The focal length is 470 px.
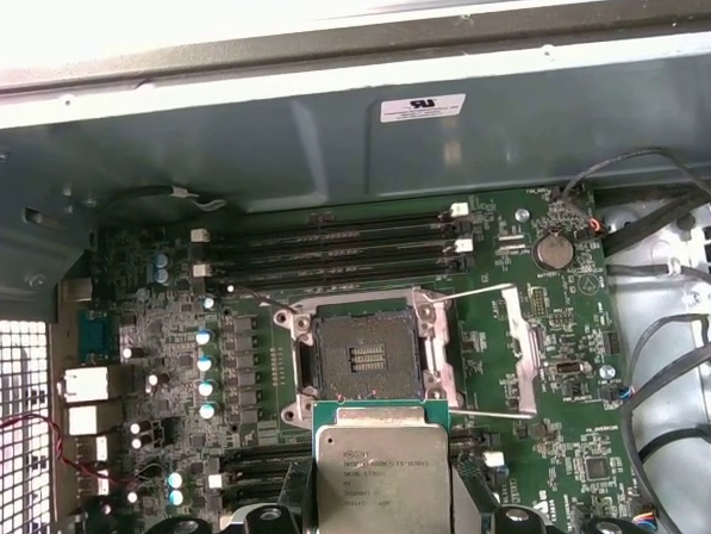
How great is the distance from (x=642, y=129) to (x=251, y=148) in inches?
6.83

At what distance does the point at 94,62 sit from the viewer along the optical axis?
135 mm

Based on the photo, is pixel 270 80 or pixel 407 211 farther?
pixel 407 211

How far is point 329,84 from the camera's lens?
0.13 meters

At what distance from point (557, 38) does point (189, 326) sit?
230mm

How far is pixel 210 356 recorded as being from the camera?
26.8 centimetres

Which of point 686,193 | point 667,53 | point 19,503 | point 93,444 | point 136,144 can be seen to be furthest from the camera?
point 686,193

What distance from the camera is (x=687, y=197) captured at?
0.28 metres

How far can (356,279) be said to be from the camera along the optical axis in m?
0.28

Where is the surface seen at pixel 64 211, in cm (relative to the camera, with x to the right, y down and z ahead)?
(-13.6, -2.6, 21.7)

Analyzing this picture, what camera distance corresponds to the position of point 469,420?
0.26 metres

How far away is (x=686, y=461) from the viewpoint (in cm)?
26.9

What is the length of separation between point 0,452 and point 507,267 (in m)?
0.27

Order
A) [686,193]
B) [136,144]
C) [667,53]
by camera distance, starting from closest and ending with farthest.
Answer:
[667,53] → [136,144] → [686,193]

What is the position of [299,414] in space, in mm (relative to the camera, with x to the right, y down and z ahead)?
(-31, 82, 261)

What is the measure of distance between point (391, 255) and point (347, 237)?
28 millimetres

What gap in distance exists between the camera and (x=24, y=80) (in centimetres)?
13.4

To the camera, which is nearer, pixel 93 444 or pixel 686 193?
pixel 93 444

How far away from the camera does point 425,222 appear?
0.909ft

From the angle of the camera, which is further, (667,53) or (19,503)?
(19,503)

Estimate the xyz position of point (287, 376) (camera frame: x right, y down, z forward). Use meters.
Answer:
(-0.039, 0.062, 0.269)

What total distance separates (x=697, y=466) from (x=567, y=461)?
0.08 meters

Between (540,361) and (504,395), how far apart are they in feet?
0.09
